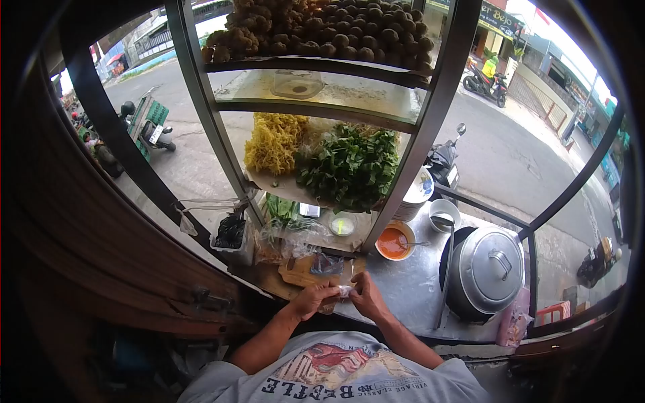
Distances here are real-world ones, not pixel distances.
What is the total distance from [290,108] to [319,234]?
471 mm

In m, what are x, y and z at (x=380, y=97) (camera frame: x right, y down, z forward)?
(0.101, -0.167, 0.312)

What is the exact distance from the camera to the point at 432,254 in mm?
690

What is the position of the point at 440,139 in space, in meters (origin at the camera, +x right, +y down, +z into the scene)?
(2.446, -1.162, 3.599)

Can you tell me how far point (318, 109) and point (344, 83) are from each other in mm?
95

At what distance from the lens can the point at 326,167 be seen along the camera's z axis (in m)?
0.461

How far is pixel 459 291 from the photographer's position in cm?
53.6

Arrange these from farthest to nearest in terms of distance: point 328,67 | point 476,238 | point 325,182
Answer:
point 476,238, point 325,182, point 328,67

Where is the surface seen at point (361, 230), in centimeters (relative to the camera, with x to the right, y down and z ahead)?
(14.1, 11.8, 70.6)

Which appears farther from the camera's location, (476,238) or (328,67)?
(476,238)

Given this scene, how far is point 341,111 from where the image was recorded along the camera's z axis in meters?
0.298

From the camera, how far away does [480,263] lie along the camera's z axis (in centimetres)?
53.5

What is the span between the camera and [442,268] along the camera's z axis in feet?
2.031

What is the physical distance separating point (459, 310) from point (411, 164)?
23.96 inches

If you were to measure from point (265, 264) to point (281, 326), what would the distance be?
288 millimetres

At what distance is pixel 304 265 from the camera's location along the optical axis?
65.3cm

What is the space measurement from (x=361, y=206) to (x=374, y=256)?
327 millimetres

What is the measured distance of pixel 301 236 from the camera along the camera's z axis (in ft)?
2.159

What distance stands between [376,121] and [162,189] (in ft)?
1.417

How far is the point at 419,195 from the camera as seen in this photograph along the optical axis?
63.5cm

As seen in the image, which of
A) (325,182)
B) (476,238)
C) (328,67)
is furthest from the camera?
(476,238)

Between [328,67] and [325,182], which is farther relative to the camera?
[325,182]

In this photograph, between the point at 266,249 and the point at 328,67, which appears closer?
the point at 328,67
